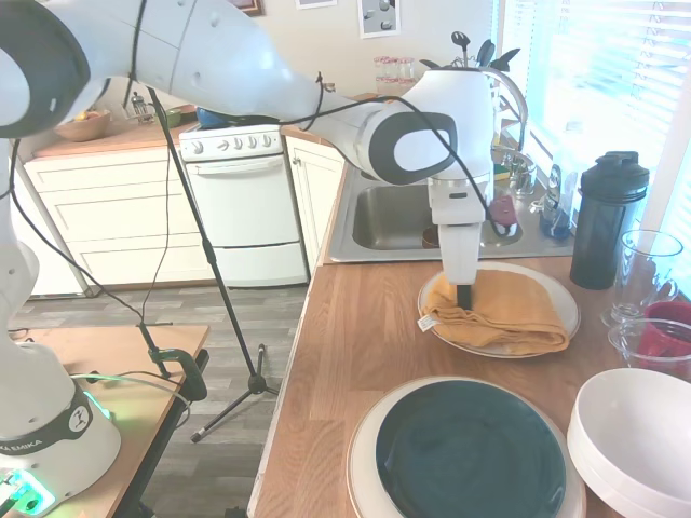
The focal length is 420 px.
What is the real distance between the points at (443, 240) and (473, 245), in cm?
3.7
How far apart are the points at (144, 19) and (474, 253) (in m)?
0.42
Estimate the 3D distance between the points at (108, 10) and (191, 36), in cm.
6.8
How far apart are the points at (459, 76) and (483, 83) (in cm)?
3.3
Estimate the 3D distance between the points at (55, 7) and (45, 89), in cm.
7.6
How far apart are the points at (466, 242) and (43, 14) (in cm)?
46.4
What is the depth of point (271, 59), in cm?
43.8
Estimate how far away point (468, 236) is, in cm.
51.6
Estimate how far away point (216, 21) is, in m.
0.39
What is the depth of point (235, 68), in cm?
40.3
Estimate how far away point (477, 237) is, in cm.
51.4
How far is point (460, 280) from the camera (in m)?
0.54
